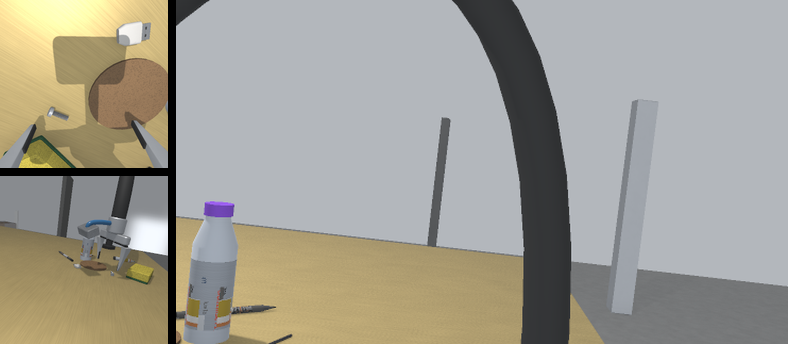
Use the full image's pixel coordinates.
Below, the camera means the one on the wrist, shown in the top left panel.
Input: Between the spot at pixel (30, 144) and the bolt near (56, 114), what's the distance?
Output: 0.061 metres
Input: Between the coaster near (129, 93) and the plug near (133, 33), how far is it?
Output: 0.067 metres
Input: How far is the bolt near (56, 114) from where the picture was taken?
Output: 0.142 metres
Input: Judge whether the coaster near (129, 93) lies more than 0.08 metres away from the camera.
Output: yes
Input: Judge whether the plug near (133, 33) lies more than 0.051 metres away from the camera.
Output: yes
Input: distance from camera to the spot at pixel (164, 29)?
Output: 0.116 metres
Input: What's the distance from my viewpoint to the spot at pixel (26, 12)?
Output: 0.101 metres
